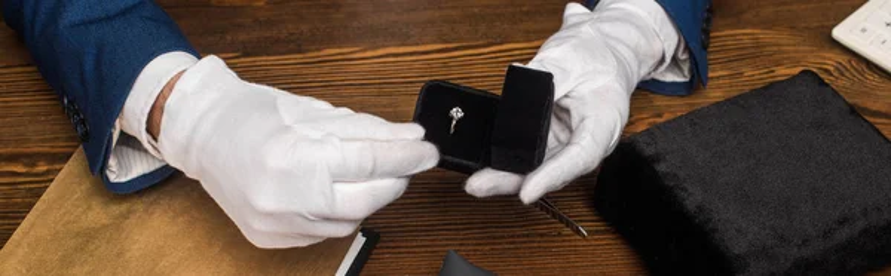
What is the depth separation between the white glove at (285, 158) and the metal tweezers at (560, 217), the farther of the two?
Roughly 12.7 cm.
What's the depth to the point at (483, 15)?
Roughly 109.5 cm.
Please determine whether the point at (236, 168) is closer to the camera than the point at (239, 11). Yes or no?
Yes.
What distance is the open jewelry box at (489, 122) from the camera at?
Roughly 89.9 cm.
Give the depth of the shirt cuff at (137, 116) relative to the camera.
Roughly 91.4 cm.
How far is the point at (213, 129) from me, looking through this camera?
Roughly 86.9 cm.
